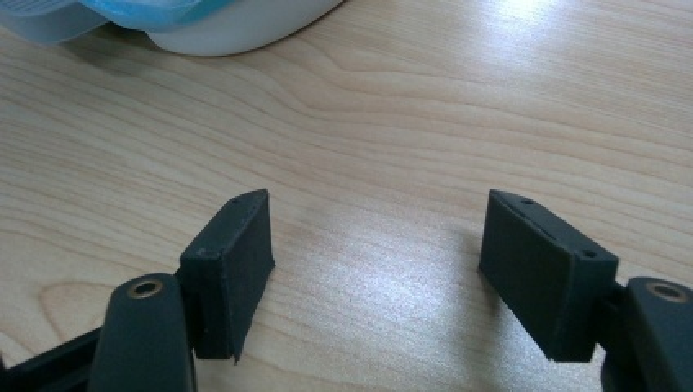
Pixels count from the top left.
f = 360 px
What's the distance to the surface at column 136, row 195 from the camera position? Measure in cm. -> 11.9
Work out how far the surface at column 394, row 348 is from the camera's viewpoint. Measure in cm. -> 9.5
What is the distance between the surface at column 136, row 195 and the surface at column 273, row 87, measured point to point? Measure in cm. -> 6.5
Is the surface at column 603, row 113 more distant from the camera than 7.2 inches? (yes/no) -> No
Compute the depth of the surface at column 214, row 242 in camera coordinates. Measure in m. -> 0.068
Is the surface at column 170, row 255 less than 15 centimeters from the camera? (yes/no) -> Yes
